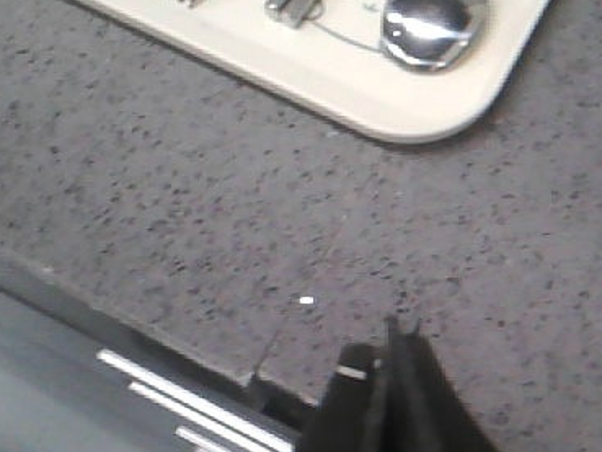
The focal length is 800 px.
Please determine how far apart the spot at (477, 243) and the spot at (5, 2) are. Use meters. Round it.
0.20
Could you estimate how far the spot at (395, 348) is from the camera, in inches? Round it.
4
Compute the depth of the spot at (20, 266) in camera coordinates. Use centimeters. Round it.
27
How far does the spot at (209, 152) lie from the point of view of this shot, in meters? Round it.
0.28
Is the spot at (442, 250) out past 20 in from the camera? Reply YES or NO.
NO
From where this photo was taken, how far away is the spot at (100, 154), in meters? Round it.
0.28
